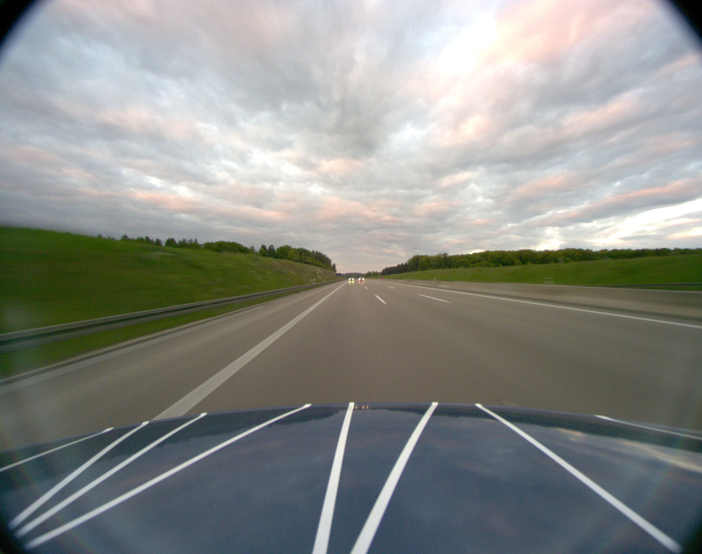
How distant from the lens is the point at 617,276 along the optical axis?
30437 mm

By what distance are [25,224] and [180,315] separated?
10000 millimetres

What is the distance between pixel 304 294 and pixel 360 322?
1562cm

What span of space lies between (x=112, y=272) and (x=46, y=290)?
11.7 feet

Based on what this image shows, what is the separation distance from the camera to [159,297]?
12.1m

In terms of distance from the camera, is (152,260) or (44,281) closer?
(44,281)

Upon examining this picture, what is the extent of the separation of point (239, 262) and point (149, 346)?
24322 millimetres

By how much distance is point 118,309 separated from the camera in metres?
9.54

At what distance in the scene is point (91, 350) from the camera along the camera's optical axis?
5.80 meters

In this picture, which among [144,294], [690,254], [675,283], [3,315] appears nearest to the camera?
[3,315]

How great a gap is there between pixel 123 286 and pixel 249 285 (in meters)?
11.8

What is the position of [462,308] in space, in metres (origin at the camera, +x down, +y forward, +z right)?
(1.38, 11.97, 5.37)

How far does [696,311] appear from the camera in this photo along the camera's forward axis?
730 cm

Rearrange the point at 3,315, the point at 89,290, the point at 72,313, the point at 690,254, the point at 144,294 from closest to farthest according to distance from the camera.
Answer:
the point at 3,315
the point at 72,313
the point at 89,290
the point at 144,294
the point at 690,254

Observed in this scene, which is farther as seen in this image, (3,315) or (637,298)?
(637,298)

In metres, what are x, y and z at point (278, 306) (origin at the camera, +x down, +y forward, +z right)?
(1.60, 14.60, -4.35)

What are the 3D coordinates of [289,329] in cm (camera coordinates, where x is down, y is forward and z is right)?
(163, 806, -205)

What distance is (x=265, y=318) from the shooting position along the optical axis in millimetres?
10361

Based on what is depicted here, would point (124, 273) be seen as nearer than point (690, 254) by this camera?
Yes

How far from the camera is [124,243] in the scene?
53.1 feet

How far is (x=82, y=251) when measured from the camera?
446 inches

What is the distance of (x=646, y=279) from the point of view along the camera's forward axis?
2709 cm

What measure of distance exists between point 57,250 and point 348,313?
1248 cm
